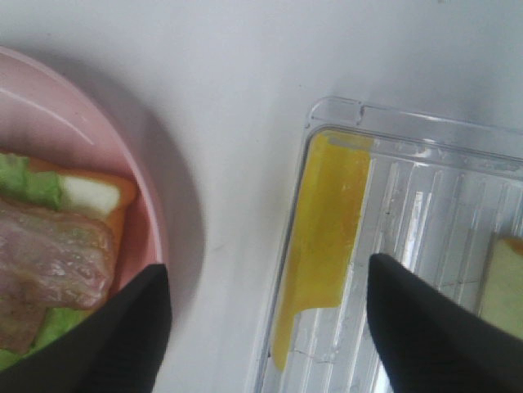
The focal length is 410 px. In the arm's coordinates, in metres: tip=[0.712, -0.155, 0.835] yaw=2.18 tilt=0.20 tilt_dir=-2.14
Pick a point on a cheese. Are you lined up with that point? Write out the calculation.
Cheese: pixel (324, 229)
Spot straight below the gripper: (271, 209)
Offset right in the image ≈ 0.027 m
Offset up in the image ≈ -0.007 m
Image right, in the arm's axes = (cos(yaw), sin(yaw)) = (cos(2.18), sin(2.18)) = (-0.572, 0.820)
Image up, in the arm's axes = (-sin(yaw), cos(yaw)) = (-0.820, -0.572)
Move = offset right * image right + offset up * image up = 0.027 * (-0.572, 0.820) + (-0.007) * (-0.820, -0.572) = (-0.010, 0.026) m
Target = tip + move = (0.712, -0.155) + (-0.010, 0.026) = (0.702, -0.129) m
Distance to move = sqrt((-0.010)^2 + 0.026^2) = 0.028 m
Lined up (within 0.02 m)? 0.028 >= 0.02, so no
